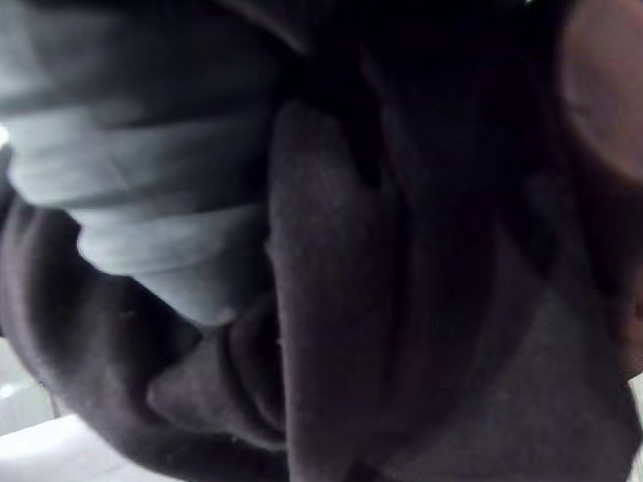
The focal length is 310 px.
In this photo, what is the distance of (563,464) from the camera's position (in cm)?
6.1

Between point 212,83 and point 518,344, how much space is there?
7.0cm

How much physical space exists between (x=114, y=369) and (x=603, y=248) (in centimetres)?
10.2

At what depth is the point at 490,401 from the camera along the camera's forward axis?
6.1cm

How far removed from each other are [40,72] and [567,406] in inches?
4.10

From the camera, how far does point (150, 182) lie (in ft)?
0.165

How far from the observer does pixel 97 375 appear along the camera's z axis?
0.208 ft

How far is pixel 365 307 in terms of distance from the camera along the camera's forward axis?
0.169 feet

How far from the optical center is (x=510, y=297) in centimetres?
5.8

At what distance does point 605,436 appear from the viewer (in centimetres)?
6.0

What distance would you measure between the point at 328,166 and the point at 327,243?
12 mm

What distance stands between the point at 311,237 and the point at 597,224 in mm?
56

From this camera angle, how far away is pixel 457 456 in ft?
0.211

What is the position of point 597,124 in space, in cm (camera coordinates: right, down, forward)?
(4.8, -2.0, 5.5)

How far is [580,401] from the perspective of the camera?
5.9cm

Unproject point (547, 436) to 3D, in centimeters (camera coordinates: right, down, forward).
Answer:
(4.5, 3.9, 6.1)

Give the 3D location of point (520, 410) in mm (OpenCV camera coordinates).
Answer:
(39, 33, 60)

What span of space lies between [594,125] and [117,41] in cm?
7.6
